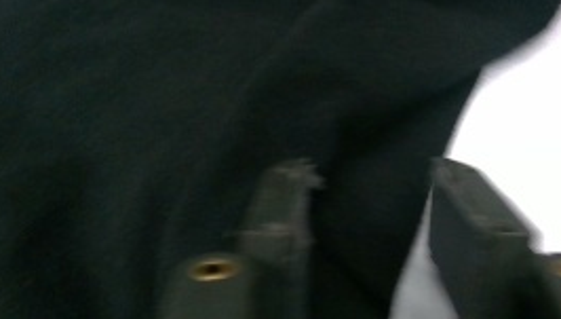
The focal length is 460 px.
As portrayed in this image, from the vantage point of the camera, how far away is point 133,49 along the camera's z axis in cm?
17.7

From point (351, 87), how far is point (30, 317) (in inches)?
4.24

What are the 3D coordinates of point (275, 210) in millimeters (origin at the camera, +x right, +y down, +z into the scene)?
(-1, 9, 82)

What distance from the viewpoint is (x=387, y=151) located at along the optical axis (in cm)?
13.6

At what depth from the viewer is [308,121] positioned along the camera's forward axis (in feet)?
0.449

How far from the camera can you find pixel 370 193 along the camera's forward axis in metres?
0.128

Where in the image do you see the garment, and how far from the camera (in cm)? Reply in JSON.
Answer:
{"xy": [146, 51], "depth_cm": 17.5}

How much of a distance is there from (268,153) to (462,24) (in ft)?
0.268

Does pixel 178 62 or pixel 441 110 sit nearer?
pixel 441 110

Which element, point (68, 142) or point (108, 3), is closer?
point (68, 142)

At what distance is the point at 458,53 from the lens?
0.146 meters

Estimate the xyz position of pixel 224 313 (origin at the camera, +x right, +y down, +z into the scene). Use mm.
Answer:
(-7, 20, 60)

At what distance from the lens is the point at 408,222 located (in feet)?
0.405

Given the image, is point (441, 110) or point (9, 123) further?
point (9, 123)

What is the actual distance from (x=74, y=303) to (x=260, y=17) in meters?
0.115

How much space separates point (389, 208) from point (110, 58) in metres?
0.117

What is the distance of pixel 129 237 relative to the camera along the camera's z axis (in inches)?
5.33

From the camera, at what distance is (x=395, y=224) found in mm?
123
